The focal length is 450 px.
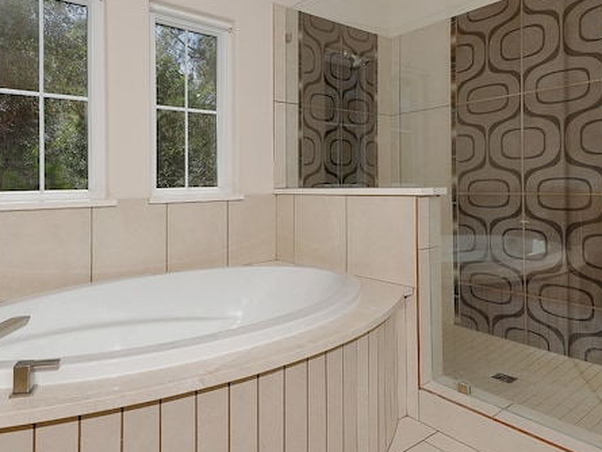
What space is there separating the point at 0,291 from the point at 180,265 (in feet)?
2.61

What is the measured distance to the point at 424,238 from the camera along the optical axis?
192cm

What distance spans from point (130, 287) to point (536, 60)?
211cm

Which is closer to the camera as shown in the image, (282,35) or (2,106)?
(2,106)

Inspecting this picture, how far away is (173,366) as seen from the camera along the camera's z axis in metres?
1.09

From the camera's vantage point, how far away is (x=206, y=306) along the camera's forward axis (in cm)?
217

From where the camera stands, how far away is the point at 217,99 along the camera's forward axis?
8.34 feet

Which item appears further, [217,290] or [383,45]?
[383,45]

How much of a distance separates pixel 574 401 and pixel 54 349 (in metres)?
1.95

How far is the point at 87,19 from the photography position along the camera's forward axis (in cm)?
204

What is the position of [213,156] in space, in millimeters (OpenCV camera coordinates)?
(-508, -404, 2546)

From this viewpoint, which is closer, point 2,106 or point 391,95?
point 2,106

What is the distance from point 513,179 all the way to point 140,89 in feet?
6.00

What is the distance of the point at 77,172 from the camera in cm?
206

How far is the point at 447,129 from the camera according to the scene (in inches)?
90.5

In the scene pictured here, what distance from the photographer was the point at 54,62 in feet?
6.47

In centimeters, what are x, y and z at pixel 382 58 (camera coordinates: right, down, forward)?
(49, -101, 265)

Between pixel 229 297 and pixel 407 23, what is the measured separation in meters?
1.81

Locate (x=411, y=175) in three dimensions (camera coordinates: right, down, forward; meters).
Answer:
(0.58, -0.27, 2.34)

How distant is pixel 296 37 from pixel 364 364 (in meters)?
2.03

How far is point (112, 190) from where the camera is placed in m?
2.09
